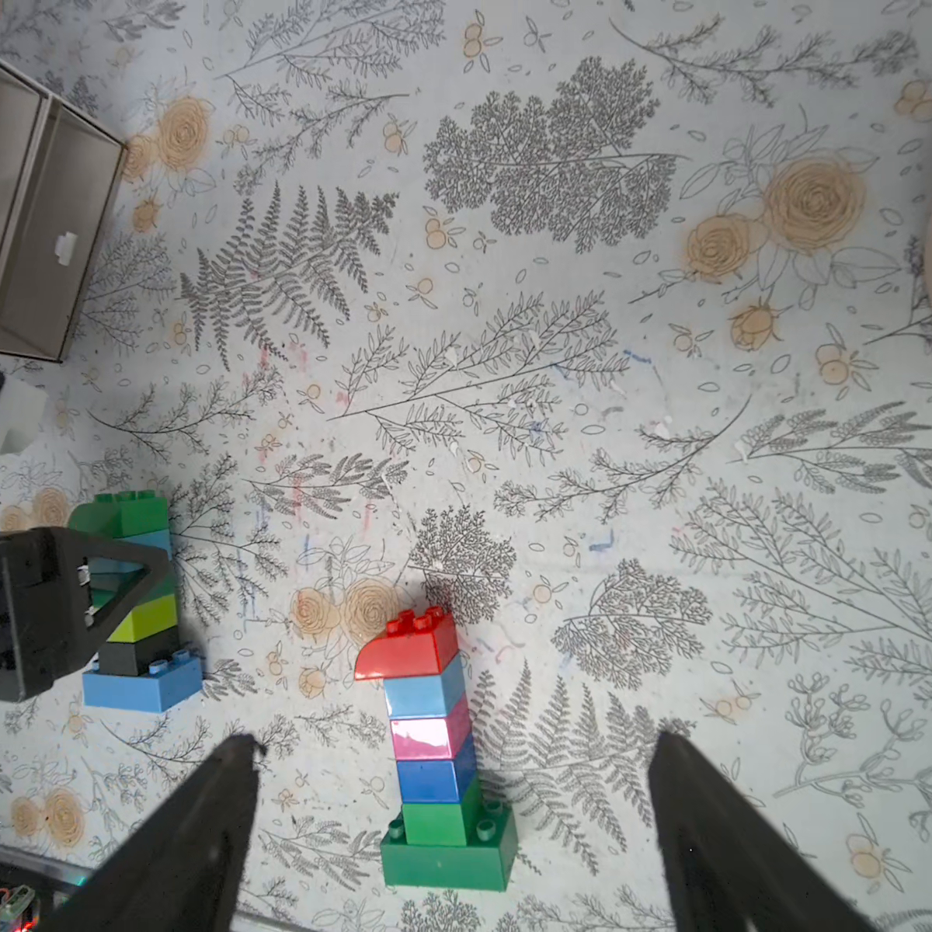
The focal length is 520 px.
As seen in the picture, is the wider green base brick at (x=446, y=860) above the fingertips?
No.
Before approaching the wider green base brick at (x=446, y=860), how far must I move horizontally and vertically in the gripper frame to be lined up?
It's 0.4 centimetres left and 18.6 centimetres down.
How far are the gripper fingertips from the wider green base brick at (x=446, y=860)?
It measures 20.4 centimetres.
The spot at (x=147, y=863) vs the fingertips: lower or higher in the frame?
The spot at (x=147, y=863) is lower in the frame.
